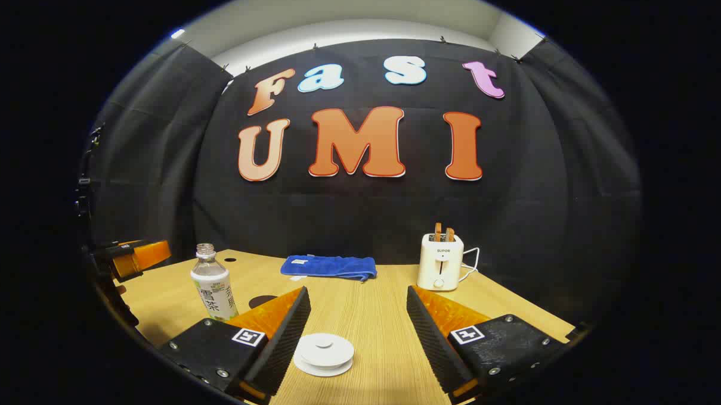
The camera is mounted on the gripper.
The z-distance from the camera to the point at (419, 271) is 47.9 cm.
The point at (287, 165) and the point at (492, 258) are 93.6 cm apart.
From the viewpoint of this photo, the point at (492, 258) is 60.4 cm away.
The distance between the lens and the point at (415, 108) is 66.0 cm.
